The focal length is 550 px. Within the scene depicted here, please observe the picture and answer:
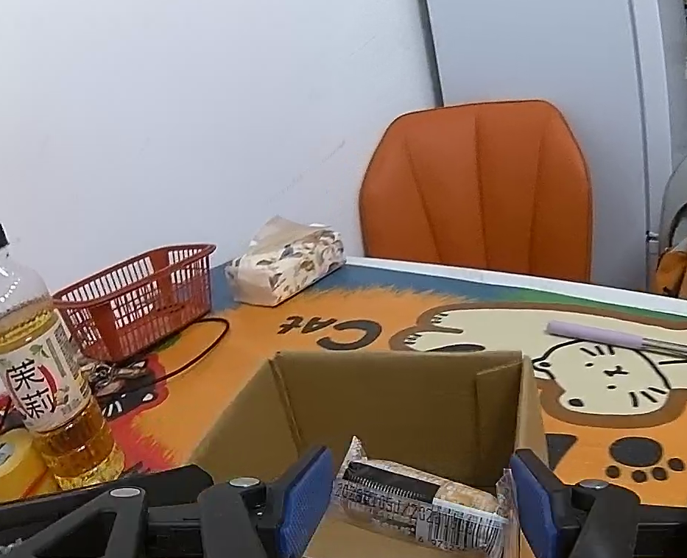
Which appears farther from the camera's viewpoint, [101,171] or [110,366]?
[101,171]

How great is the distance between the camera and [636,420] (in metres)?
0.341

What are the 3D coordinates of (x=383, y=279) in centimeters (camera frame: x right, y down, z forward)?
(5.1, 0.0, 69.7)

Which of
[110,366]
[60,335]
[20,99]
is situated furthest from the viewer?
[20,99]

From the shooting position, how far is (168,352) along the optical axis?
630 mm

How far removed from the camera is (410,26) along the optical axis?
1195 mm

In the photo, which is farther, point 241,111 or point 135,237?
point 241,111

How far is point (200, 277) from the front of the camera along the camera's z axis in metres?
0.698

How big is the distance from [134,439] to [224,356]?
0.491 ft

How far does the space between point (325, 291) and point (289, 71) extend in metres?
0.511

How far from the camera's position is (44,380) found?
363 millimetres

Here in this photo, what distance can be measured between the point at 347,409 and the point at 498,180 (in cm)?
87.9

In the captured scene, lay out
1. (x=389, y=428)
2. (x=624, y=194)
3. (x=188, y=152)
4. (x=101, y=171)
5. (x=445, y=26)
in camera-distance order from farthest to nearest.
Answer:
(x=445, y=26), (x=624, y=194), (x=188, y=152), (x=101, y=171), (x=389, y=428)

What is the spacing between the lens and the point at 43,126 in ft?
2.290

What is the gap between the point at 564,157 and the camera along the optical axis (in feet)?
3.258

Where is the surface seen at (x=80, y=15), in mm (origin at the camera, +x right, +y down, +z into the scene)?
(-412, -404, 704)

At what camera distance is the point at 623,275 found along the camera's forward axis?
1097mm

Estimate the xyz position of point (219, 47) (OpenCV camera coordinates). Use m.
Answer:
(-0.223, -0.403, 0.885)

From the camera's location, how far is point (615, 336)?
0.437 m

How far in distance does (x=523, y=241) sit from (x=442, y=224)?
173 mm

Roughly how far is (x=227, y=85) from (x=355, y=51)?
0.323 meters

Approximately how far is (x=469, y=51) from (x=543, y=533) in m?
1.228

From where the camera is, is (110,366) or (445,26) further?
(445,26)
